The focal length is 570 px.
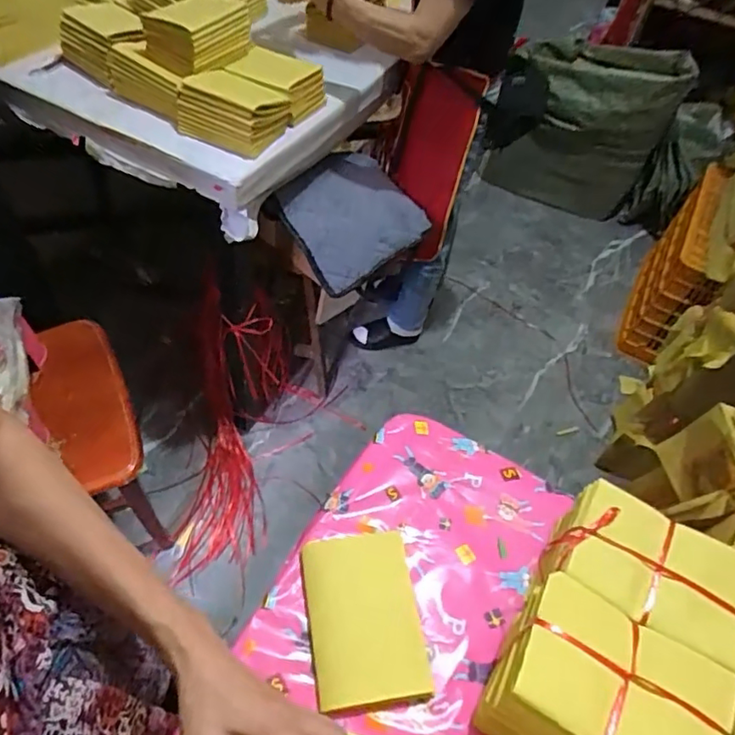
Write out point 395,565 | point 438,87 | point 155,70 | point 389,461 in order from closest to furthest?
point 395,565 < point 389,461 < point 155,70 < point 438,87

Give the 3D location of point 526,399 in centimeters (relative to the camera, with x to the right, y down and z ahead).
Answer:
(46.2, 9.3, 172.4)

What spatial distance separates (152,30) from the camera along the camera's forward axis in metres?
0.974

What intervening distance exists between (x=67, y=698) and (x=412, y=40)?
1071mm

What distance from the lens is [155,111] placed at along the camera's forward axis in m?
1.021

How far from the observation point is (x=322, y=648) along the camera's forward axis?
0.583m

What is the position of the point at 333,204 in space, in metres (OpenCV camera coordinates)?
(-0.074, -0.340, 1.176)

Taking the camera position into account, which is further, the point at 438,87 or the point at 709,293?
the point at 709,293

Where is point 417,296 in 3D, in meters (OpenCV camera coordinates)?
(0.141, -0.206, 1.668)

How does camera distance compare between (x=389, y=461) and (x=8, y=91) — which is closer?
(x=389, y=461)

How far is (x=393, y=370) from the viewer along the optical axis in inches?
69.59

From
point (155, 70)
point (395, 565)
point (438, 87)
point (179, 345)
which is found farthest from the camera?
point (179, 345)

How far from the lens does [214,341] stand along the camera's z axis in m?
1.481

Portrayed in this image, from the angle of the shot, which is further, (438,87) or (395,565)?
(438,87)

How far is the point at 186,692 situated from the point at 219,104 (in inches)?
34.33

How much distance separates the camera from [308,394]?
1.672 metres

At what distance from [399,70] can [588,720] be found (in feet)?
3.630

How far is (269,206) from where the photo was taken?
1.176 m

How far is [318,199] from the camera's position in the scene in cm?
116.3

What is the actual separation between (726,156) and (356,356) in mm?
1304

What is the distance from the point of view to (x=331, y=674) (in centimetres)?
56.4

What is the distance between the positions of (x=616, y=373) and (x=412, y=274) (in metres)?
0.752

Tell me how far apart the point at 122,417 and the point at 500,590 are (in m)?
0.802
